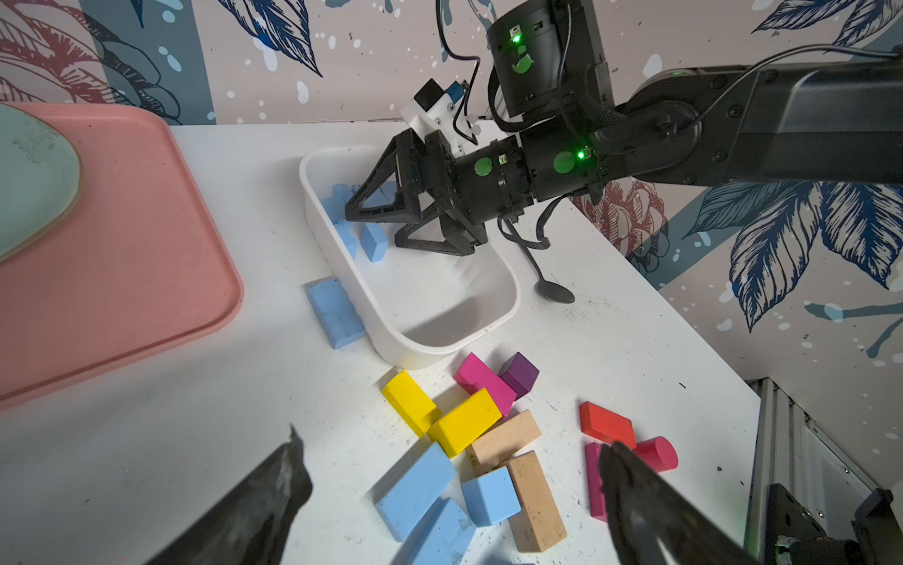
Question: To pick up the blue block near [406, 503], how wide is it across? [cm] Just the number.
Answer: 2.9

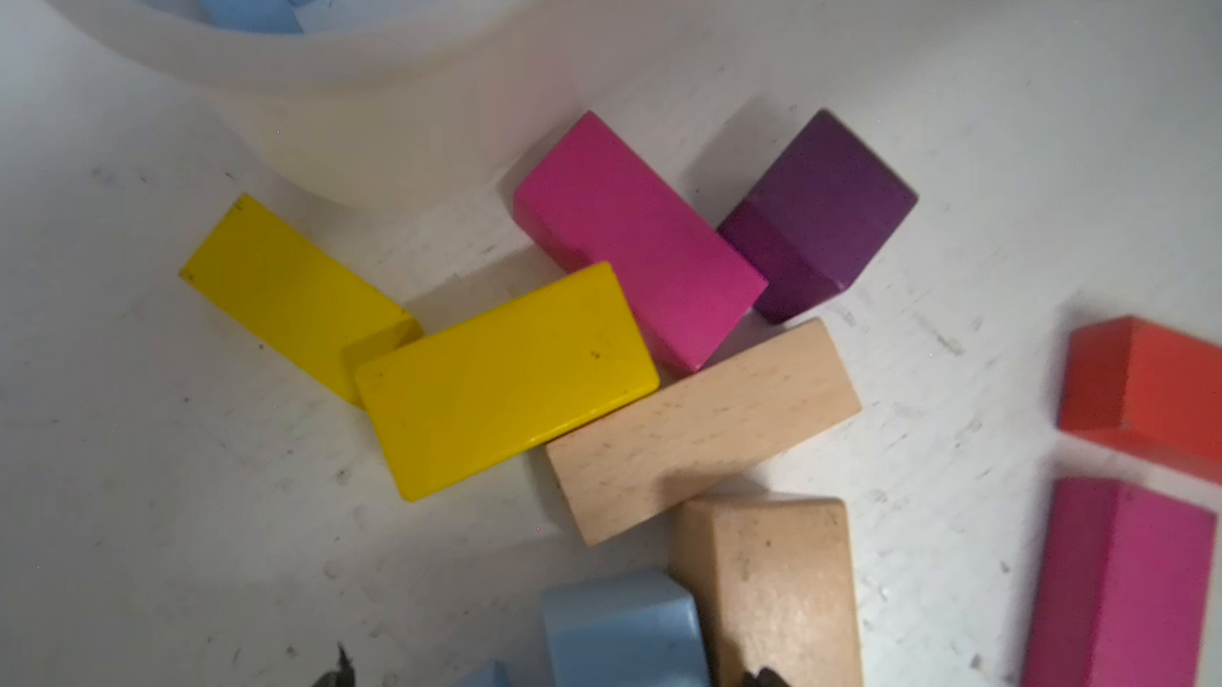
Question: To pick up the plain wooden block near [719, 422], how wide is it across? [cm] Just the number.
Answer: 2.4

